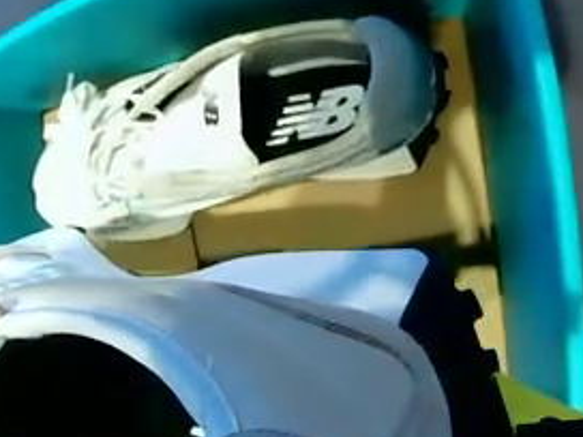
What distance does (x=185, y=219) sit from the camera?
0.317m

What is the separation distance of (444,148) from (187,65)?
0.548 feet

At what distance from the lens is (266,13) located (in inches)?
9.66

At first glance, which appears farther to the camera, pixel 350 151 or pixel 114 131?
pixel 114 131

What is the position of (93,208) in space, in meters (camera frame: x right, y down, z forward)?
(-0.126, -0.005, 0.266)

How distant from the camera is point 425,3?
24.3cm

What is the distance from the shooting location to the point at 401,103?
0.594 feet

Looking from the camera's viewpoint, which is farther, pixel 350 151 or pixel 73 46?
pixel 73 46

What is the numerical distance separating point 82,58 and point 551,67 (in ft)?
0.876

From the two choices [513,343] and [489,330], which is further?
[489,330]

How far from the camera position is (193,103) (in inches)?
8.66

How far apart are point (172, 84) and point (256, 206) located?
0.118 metres

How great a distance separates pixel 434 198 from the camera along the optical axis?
282mm

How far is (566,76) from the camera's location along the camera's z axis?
0.253 metres

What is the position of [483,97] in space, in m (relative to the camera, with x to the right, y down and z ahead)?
(0.111, -0.073, 0.244)

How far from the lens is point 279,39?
0.213 metres

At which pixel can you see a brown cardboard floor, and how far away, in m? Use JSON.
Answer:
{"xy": [341, 206], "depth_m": 0.299}

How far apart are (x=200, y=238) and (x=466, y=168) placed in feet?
0.635
